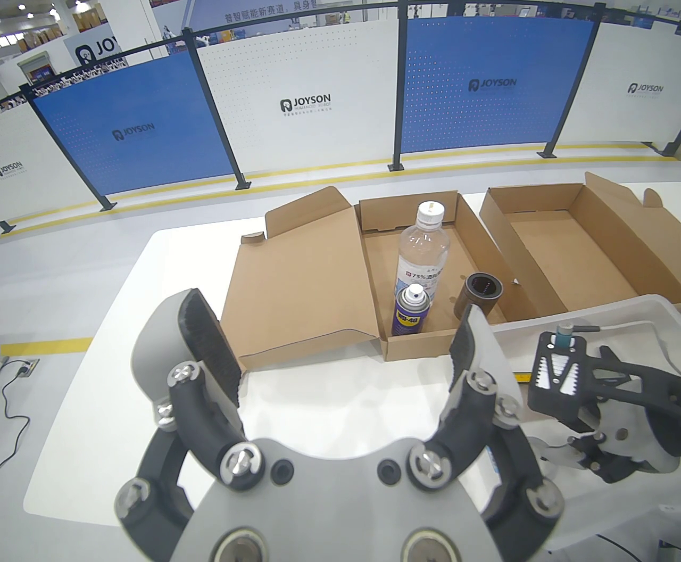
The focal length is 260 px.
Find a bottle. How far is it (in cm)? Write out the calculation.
Location: (424, 242)
Endpoints: (398, 247), (446, 253)
Span in the image = sqrt((446 - 398)^2 + (253 - 247)^2) = 48 px
Actual span: about 6.2 cm
Distance from the camera = focal length * actual span / span in the image = 260 * 6.2 / 48 = 33.6 cm
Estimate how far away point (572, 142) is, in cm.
227.9
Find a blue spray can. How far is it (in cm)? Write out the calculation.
Location: (412, 303)
Endpoints: (395, 308), (427, 313)
Span in the image = sqrt((427 - 395)^2 + (313 - 308)^2) = 32 px
Actual span: about 4.1 cm
Distance from the camera = focal length * actual span / span in the image = 260 * 4.1 / 32 = 33.3 cm
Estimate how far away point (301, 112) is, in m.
2.061
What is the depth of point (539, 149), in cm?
235.3
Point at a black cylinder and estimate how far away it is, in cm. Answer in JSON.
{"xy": [481, 289], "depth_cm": 37.8}
